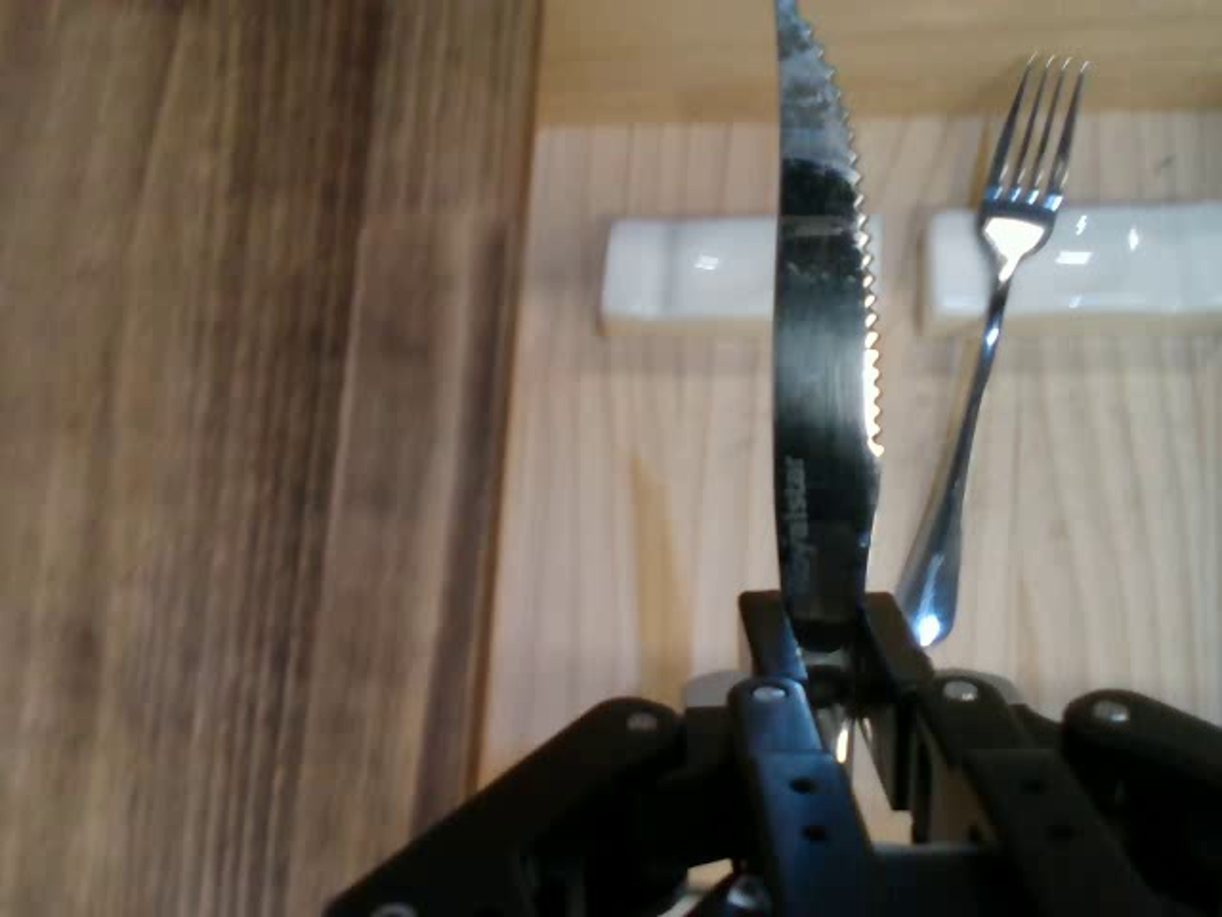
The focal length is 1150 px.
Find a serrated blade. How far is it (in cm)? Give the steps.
Pixel: (825, 358)
Edge pixels: (774, 325), (873, 325)
Size in pixels = 873 - 774 = 99 px
Real size ≈ 1.4 cm
Depth = focal length · real size / size in pixels = 1150 · 1.4 / 99 = 16.3 cm
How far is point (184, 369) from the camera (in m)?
0.367
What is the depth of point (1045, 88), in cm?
41.5
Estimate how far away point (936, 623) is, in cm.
41.5
